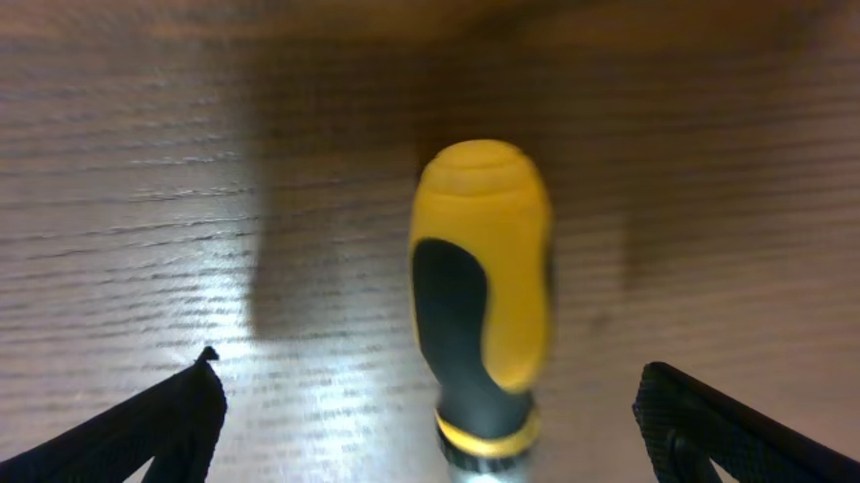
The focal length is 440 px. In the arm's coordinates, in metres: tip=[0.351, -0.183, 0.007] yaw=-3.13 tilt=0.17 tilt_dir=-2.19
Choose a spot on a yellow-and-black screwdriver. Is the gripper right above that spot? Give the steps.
Yellow-and-black screwdriver: pixel (481, 213)
Going straight down, the gripper lands at: (417, 347)
Error right in the picture ≈ 0.008 m
Error up in the picture ≈ 0.043 m
Picture right, in the arm's axes = (cos(yaw), sin(yaw)) = (cos(-3.13), sin(-3.13)) = (-1.000, -0.012)
Picture up, in the arm's axes = (-sin(yaw), cos(yaw)) = (0.012, -1.000)
Move = error right × picture right + error up × picture up = 0.008 × (-1.000, -0.012) + 0.043 × (0.012, -1.000) = (-0.007, -0.043) m
New position = tip + move = (0.351, -0.183) + (-0.007, -0.043) = (0.344, -0.226) m
Distance to move = √((-0.007)² + (-0.043)²) = 0.044 m
Lined up (within 0.02 m)? 0.044 ≥ 0.02, so no
